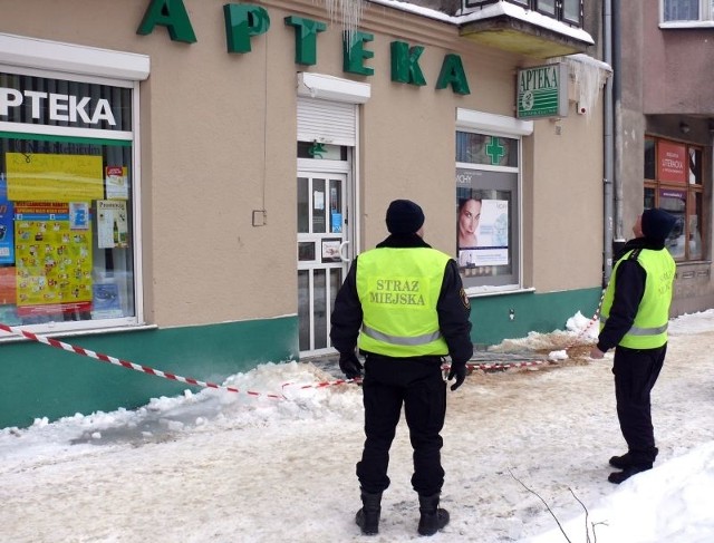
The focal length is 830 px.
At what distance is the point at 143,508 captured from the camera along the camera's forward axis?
5.04 m

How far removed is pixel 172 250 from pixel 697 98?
10.7 m

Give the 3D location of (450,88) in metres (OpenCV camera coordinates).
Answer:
(1.18, -2.33, 10.55)

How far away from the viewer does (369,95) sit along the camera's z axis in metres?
9.38

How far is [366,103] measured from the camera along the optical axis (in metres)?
9.41

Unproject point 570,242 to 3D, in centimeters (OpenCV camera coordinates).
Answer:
(329, -45, 1277)

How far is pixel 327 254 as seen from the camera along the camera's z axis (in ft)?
30.9

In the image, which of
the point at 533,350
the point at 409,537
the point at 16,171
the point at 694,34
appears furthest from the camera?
the point at 694,34

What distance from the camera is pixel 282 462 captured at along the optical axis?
5.98 meters

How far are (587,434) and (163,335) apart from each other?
3801mm

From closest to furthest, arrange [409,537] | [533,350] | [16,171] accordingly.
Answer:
[409,537]
[16,171]
[533,350]

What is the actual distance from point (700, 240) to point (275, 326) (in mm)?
11110

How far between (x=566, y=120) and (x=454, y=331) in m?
8.94

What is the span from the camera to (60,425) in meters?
6.72

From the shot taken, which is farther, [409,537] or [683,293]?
[683,293]

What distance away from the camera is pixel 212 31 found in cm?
782

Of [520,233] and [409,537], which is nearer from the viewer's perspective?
[409,537]

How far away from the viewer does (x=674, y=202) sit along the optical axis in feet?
51.8

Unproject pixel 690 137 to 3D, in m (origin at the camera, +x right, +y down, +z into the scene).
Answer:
(6.39, -2.57, 15.92)

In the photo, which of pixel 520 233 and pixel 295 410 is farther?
pixel 520 233

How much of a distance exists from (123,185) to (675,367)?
6800mm

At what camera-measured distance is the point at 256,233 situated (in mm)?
8250

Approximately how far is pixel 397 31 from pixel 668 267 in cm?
517
